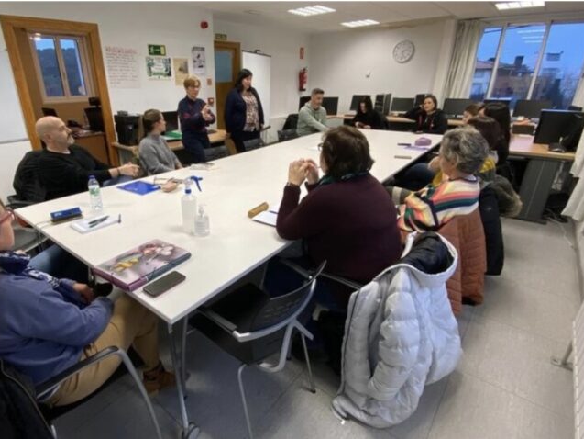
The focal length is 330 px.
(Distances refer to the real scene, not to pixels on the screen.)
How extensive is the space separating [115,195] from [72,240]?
0.62 m

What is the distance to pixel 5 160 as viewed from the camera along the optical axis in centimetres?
372

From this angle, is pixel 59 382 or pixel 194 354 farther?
pixel 194 354

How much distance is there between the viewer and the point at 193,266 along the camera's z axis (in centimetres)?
126

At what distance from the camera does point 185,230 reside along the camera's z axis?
1.54m

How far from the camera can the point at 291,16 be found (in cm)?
607

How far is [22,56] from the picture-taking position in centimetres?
450

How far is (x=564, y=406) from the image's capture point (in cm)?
159

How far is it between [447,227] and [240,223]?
1070 millimetres

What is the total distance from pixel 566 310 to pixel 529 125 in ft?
12.2

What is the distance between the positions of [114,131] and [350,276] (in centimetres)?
445

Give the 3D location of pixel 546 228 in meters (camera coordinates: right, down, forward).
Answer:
(2.64, 0.09, 3.54)

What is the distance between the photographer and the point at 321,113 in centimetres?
494

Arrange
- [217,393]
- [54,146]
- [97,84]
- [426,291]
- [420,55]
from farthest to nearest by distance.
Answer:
[420,55] → [97,84] → [54,146] → [217,393] → [426,291]

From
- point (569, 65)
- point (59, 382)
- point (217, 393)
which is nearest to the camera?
point (59, 382)

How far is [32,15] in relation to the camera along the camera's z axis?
3621 mm

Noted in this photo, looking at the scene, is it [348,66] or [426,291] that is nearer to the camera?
[426,291]

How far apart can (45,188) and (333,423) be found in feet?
7.54

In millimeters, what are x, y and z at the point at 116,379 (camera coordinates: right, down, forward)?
(-630, 574, 1156)

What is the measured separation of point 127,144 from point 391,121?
5.14 metres

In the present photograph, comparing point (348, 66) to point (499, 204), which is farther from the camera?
point (348, 66)

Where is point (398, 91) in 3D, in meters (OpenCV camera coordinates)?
(2.41, -2.92, 7.62)

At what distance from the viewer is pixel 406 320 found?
1.22 metres
